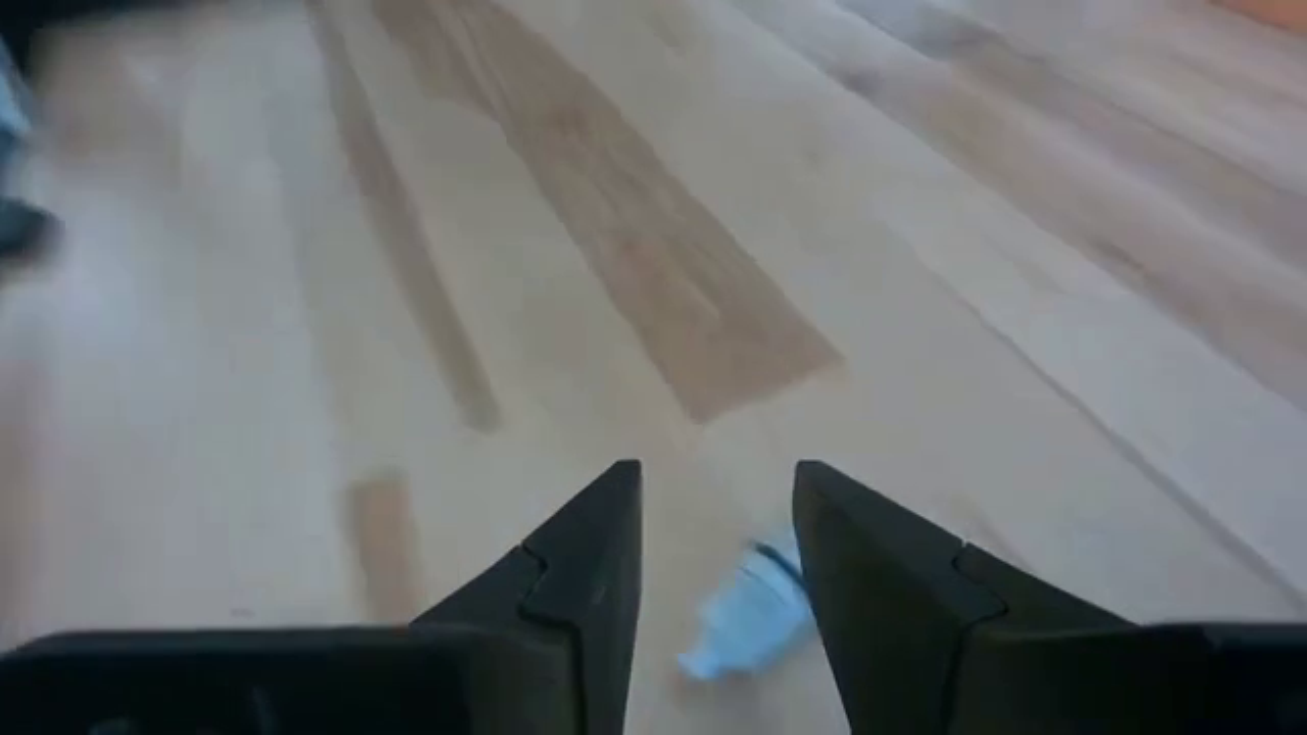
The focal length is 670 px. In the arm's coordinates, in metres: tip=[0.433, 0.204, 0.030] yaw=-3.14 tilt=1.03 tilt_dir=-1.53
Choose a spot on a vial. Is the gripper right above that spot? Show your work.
Vial: pixel (746, 605)
Where the gripper would land: (718, 587)
Gap right in the picture ≈ 0.004 m
Gap up in the picture ≈ -0.010 m
Picture right, in the arm's axes = (cos(yaw), sin(yaw)) = (cos(-3.14), sin(-3.14)) = (-1.000, -0.002)
Picture up, in the arm's axes = (-sin(yaw), cos(yaw)) = (0.002, -1.000)
Move = gap right × picture right + gap up × picture up = 0.004 × (-1.000, -0.002) + (-0.010) × (0.002, -1.000) = (-0.004, 0.010) m
Target = tip + move = (0.433, 0.204) + (-0.004, 0.010) = (0.429, 0.214) m
Length of the move = √((-0.004)² + 0.010²) = 0.011 m
Lined up (within 0.02 m)? 0.011 < 0.02, so yes
